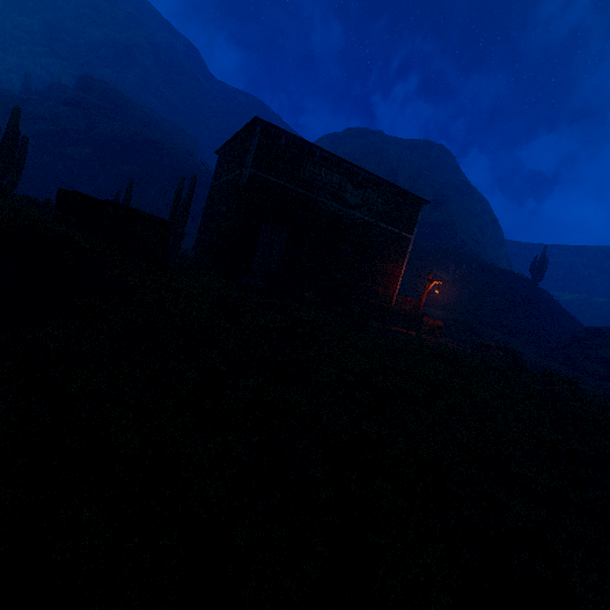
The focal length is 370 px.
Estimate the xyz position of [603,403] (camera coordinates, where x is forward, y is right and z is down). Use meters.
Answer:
(12.53, 10.22, 3.35)

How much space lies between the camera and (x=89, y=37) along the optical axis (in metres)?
76.9

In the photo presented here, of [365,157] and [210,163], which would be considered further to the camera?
[210,163]

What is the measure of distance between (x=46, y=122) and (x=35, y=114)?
6.33 feet

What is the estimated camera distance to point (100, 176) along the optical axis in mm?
39180

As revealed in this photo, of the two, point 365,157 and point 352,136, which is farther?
point 352,136

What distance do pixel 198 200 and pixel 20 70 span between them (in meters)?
49.5

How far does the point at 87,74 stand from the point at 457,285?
53785 mm

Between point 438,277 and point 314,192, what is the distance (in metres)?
21.8

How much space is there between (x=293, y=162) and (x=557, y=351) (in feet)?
86.6

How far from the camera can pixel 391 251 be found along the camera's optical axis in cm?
2028

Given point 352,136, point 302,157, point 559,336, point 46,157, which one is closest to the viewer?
point 302,157

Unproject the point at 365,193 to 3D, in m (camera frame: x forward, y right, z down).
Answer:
(18.92, 3.11, -5.73)

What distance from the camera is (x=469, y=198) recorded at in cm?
5607

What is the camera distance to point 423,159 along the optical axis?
62.0 meters

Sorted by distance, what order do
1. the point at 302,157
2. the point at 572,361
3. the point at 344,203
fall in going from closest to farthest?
the point at 302,157 < the point at 344,203 < the point at 572,361

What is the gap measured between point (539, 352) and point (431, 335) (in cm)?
1274

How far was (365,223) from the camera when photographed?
19.2 m

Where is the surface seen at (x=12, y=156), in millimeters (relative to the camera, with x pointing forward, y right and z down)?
(17524, -13715, -6973)

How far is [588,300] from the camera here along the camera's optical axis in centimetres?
6399

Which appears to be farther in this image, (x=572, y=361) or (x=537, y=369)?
(x=572, y=361)

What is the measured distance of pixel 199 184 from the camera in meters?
44.9

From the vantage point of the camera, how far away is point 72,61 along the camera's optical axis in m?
68.8
